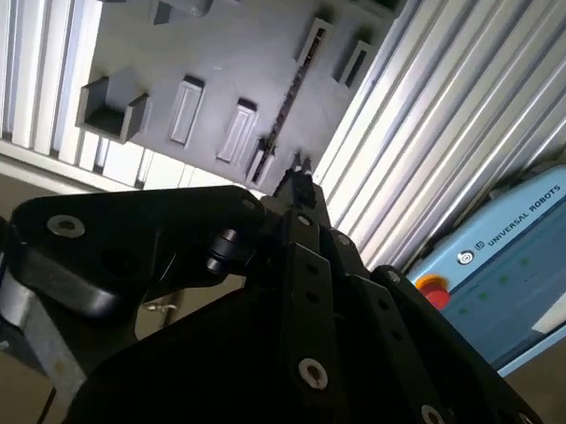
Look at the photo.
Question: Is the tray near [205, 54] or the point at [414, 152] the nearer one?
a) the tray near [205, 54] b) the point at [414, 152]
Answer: a) the tray near [205, 54]

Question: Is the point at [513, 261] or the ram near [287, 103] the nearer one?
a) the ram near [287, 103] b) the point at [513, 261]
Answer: a) the ram near [287, 103]

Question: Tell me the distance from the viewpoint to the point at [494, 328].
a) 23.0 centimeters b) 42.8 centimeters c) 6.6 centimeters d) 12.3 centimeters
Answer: b) 42.8 centimeters

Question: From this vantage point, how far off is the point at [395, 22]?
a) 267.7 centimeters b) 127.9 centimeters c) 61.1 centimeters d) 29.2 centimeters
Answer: d) 29.2 centimeters

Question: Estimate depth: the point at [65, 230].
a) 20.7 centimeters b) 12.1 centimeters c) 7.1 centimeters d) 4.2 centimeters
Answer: c) 7.1 centimeters

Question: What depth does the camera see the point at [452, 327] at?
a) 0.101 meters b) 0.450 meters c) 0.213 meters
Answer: a) 0.101 meters

